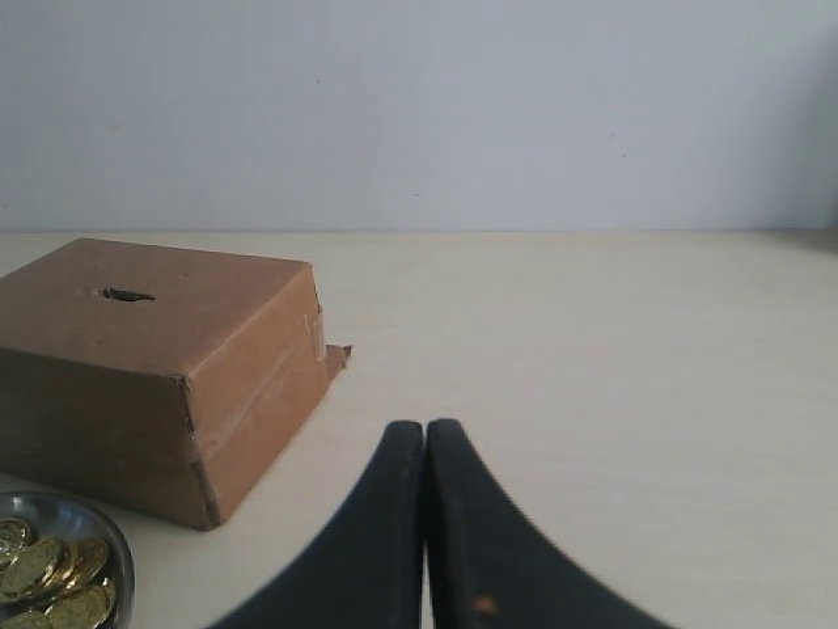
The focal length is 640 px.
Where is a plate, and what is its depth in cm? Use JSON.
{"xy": [111, 539], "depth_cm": 35.8}
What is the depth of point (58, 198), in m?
0.799
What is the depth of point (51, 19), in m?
0.684
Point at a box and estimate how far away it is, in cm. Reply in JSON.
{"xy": [159, 367], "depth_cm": 33.0}
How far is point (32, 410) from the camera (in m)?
0.379
